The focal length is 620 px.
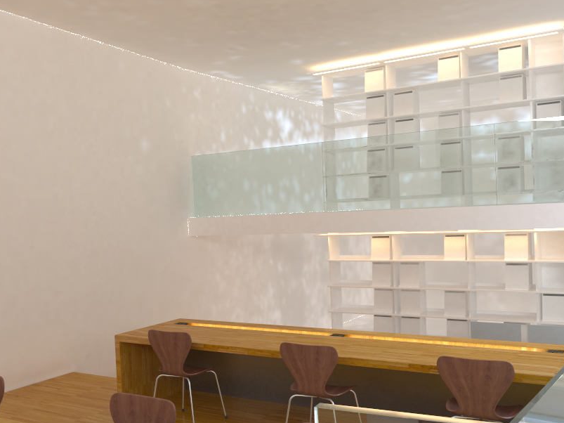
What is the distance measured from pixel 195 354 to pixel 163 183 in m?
2.68

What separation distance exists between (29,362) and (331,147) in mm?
3698

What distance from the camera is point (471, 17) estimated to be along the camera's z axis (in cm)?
614

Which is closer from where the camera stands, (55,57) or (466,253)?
(55,57)

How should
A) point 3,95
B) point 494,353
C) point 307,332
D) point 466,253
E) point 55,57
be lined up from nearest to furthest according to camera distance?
point 494,353, point 307,332, point 3,95, point 55,57, point 466,253

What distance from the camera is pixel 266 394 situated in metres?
4.86

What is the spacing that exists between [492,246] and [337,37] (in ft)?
19.3

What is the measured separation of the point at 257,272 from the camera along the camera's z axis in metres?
8.95

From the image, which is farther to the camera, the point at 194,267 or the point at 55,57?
the point at 194,267

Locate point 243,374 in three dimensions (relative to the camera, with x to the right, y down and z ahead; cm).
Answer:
(-31, 131, 498)

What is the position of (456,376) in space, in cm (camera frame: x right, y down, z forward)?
(91, 85, 321)

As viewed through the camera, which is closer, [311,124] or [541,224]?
[541,224]

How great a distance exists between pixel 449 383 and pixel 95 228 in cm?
429

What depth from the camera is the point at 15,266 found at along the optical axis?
5.59 m

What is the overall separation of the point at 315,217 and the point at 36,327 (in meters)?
3.01

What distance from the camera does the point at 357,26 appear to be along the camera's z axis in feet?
20.7

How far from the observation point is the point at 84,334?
20.4ft

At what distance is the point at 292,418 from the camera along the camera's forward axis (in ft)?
14.5

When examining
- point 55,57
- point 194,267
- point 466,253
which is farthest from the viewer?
point 194,267

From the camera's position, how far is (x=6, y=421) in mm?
2733

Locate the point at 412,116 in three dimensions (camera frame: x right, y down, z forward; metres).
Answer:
(1.57, -1.14, 7.55)

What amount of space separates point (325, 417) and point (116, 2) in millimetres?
5276

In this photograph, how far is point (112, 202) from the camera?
6.63 metres
